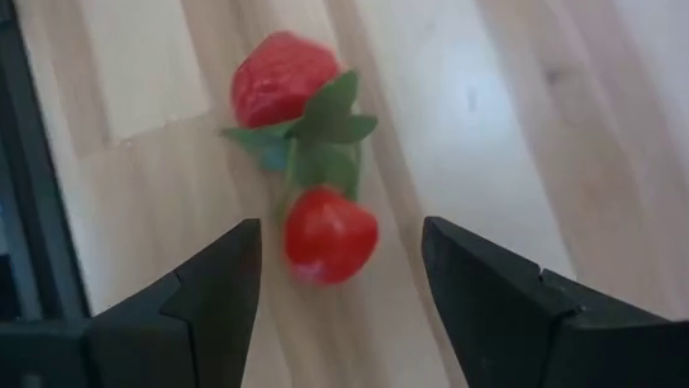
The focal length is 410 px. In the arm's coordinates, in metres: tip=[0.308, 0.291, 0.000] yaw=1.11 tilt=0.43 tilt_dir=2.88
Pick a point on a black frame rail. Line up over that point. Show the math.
Black frame rail: at (12, 174)
Spot straight below the gripper: (344, 233)
Error right in the picture ≈ -0.105 m
Error up in the picture ≈ 0.016 m
Picture right, in the arm's axes = (cos(yaw), sin(yaw)) = (cos(1.11), sin(1.11)) = (0.445, 0.896)
Picture up, in the arm's axes = (-sin(yaw), cos(yaw)) = (-0.896, 0.445)
Move = error right × picture right + error up × picture up = -0.105 × (0.445, 0.896) + 0.016 × (-0.896, 0.445) = (-0.061, -0.087) m
Goal = tip + move = (0.308, 0.291) + (-0.061, -0.087) = (0.247, 0.204) m
Length of the move = √((-0.061)² + (-0.087)²) = 0.106 m
Lined up to begin with (within 0.02 m)? 0.106 ≥ 0.02, so no
